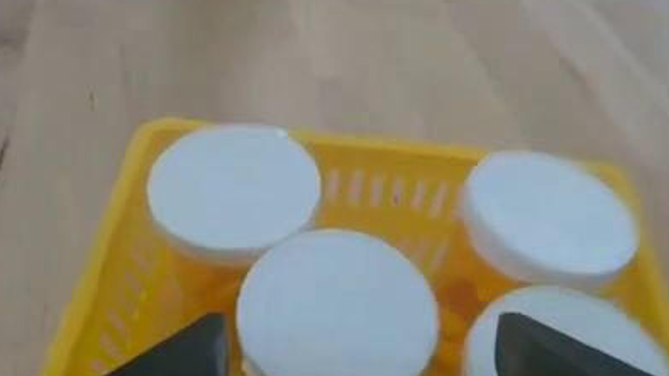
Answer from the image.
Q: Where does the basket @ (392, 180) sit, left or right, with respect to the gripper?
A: Relative to the end effector, the basket falls on the right.
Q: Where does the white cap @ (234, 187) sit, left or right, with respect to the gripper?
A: Relative to the end effector, the white cap @ (234, 187) falls on the left.
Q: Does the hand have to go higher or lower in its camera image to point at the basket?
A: For the fingers to point right at the basket, the wrist-cam view says move up.
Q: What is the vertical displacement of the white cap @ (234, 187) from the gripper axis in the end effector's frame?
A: The up/down offset of the white cap @ (234, 187) from the tool axis, in the tool frame, is 2.1 cm up.
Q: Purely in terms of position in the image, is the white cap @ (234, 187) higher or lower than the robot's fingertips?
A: The white cap @ (234, 187) is higher in the image.
